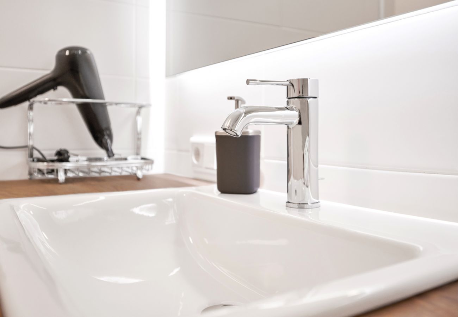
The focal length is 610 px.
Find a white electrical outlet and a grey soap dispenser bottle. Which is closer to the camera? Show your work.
White electrical outlet: pixel (203, 157), depth ≈ 121.3 cm
Grey soap dispenser bottle: pixel (237, 159), depth ≈ 94.9 cm
Depths: 94.9 < 121.3
Closer to the camera: grey soap dispenser bottle
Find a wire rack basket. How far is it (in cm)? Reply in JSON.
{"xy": [87, 162], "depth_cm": 115.7}
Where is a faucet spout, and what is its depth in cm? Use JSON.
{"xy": [259, 117], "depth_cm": 78.4}
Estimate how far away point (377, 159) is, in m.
0.840
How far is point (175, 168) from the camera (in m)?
1.375
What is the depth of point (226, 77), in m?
1.163
